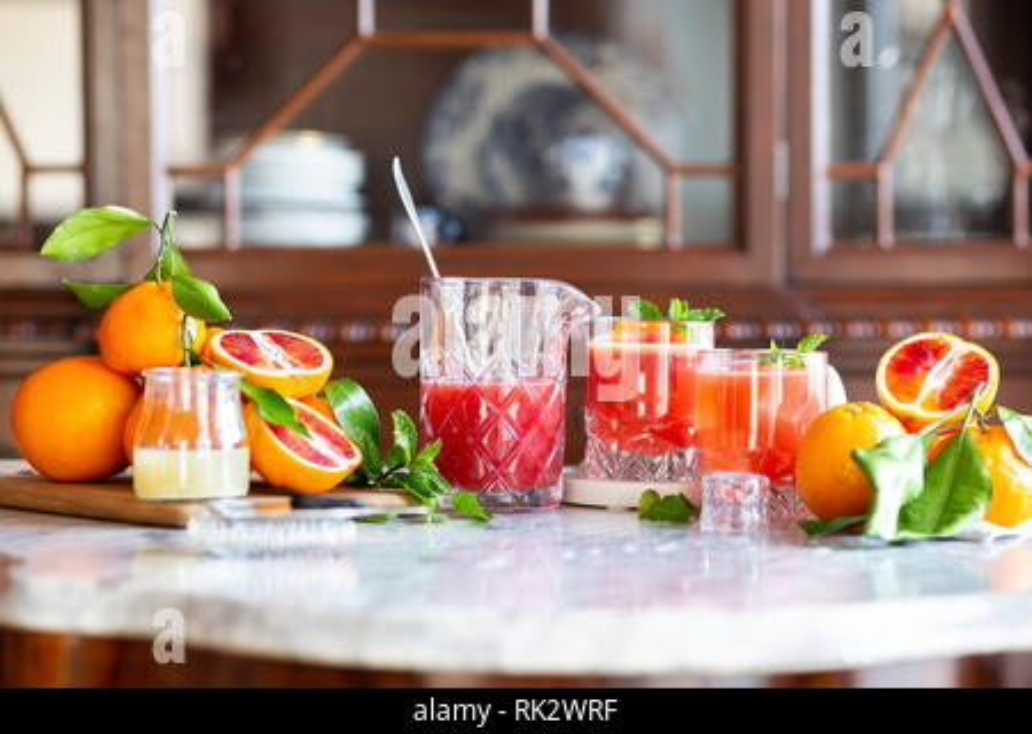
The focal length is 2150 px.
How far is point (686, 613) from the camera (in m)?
1.038
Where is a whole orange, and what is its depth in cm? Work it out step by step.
Position in the image: (74, 418)
Edges: (51, 478), (97, 358)
Size in the image = √((97 − 51)² + (478 − 358)²) = 129 px
Physical size ≈ 7.8 cm
Depth = focal length × physical size / size in the image = 2150 × 7.8 / 129 = 130.0 cm
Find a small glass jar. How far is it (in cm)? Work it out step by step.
Position in the image: (191, 436)
Edges: (189, 498), (193, 368)
Size in the image = √((193 − 189)² + (498 − 368)²) = 130 px
Physical size ≈ 7.6 cm
Depth = focal length × physical size / size in the image = 2150 × 7.6 / 130 = 125.7 cm
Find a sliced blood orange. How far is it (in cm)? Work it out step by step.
Position in the image: (274, 358)
Edges: (207, 342), (329, 372)
Size in the image = √((329 − 207)² + (372 − 342)²) = 126 px
Physical size ≈ 7.8 cm
Depth = focal length × physical size / size in the image = 2150 × 7.8 / 126 = 133.1 cm
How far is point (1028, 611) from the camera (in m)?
1.090
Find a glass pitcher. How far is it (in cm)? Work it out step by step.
Position in the image: (498, 384)
Edges: (491, 278), (505, 508)
Size in the image = √((505 − 491)² + (508 − 278)²) = 230 px
Physical size ≈ 14.3 cm
Depth = focal length × physical size / size in the image = 2150 × 14.3 / 230 = 133.7 cm
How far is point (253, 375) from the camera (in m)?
1.304
